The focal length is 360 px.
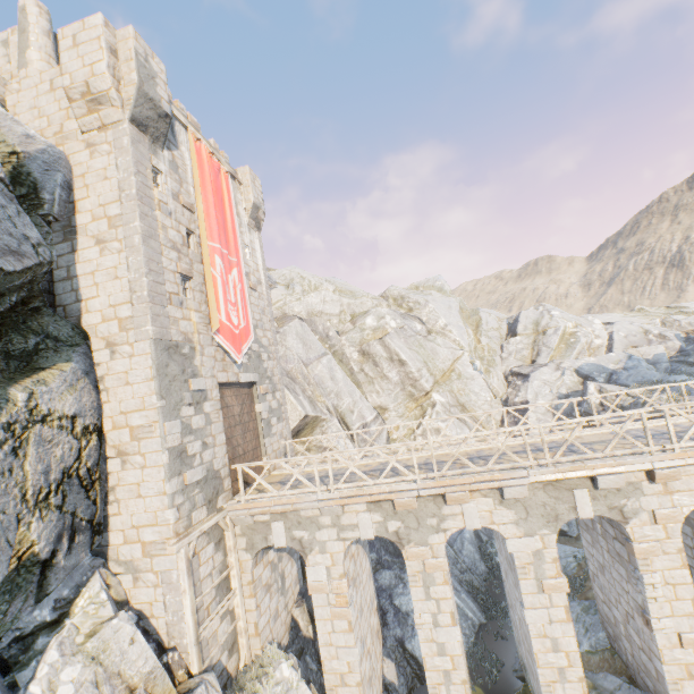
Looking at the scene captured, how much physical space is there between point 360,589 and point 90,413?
33.0ft

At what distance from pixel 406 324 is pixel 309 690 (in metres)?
23.4

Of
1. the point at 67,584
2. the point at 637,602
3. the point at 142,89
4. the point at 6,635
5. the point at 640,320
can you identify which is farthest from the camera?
the point at 640,320

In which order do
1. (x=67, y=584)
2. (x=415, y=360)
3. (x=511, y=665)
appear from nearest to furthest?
(x=67, y=584), (x=511, y=665), (x=415, y=360)

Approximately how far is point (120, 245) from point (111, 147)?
9.77 ft

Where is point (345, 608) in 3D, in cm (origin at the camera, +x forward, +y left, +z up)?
(1080, 4, -774)

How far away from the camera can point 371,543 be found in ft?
56.5

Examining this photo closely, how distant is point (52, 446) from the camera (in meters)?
7.98

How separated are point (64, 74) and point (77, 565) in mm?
13158

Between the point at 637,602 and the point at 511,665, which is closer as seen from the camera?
the point at 637,602

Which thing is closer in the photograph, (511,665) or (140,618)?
(140,618)

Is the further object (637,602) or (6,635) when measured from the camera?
(637,602)

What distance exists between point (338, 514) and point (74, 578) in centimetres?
664

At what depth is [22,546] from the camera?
22.4 ft

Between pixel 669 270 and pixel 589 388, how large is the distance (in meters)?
76.8

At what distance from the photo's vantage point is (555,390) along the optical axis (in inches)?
1013

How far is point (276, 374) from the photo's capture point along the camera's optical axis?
17.9 meters

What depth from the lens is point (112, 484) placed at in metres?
9.83

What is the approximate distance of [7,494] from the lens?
6.54 m

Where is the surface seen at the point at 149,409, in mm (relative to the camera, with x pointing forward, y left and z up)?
(9765, 5303, -1687)

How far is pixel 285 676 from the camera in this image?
10.2 meters

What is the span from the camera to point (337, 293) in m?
30.5

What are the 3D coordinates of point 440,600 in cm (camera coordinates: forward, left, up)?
(1036, -267, -721)
